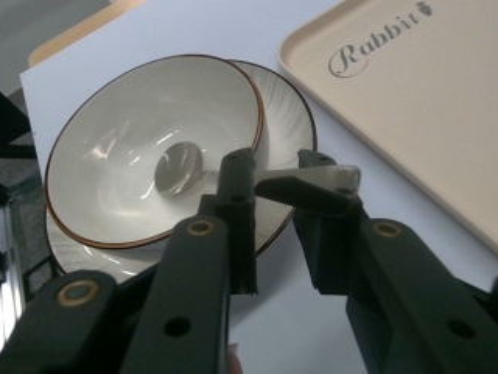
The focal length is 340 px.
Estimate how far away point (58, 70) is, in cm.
37.3
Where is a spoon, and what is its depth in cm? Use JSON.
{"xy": [179, 165], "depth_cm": 20.6}
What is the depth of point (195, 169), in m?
0.203
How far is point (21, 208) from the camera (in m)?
1.304
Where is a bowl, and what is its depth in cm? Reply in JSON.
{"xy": [187, 98], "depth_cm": 20.5}
